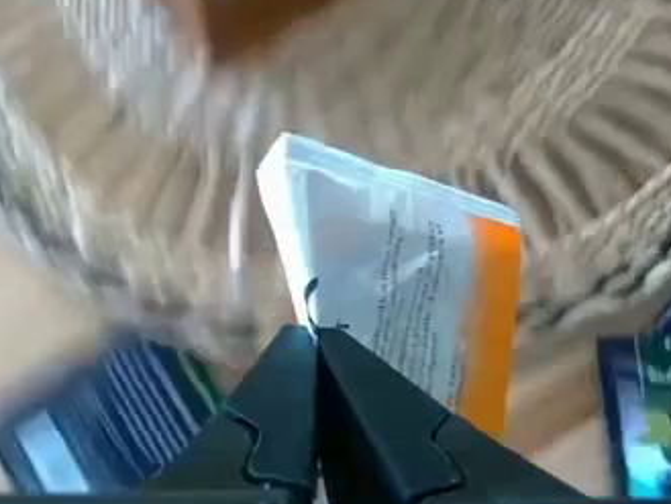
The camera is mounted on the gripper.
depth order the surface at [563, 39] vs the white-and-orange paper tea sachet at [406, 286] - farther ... The surface at [563, 39].
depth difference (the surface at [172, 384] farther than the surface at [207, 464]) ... 6.1in.
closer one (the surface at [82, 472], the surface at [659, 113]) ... The surface at [82, 472].
